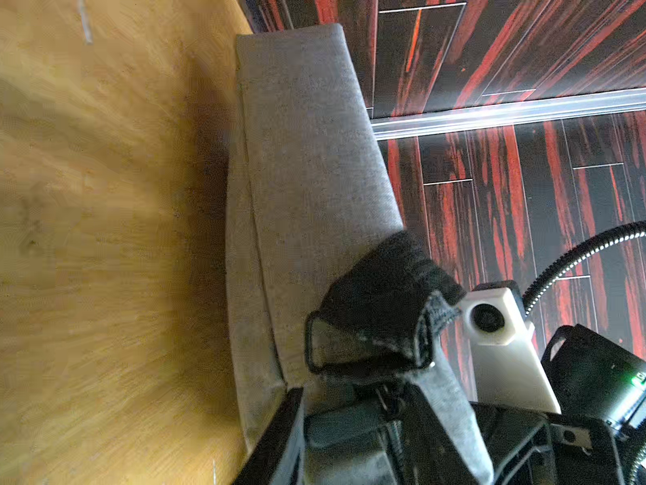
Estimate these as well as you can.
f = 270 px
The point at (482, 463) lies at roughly 4.2 inches from the camera.
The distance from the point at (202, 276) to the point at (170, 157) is 2.8 inches.
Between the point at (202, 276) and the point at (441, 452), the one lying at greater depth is the point at (202, 276).
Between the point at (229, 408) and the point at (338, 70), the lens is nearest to the point at (338, 70).
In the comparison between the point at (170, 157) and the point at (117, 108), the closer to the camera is the point at (117, 108).
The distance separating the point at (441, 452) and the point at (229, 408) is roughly 7.4 inches.
